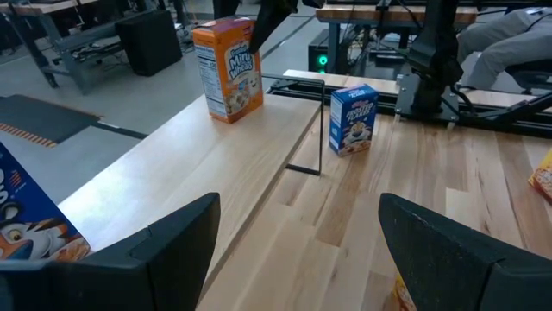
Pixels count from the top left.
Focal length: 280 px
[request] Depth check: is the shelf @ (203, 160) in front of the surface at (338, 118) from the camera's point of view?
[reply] Yes
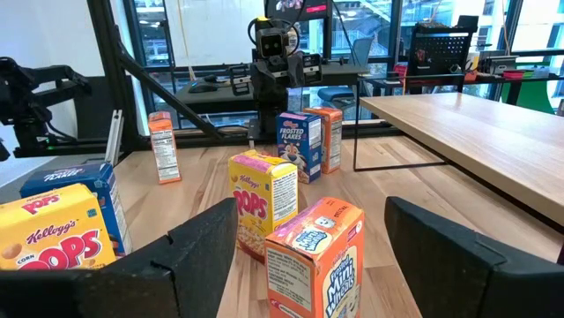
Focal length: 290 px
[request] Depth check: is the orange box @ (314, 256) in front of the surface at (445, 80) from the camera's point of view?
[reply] Yes
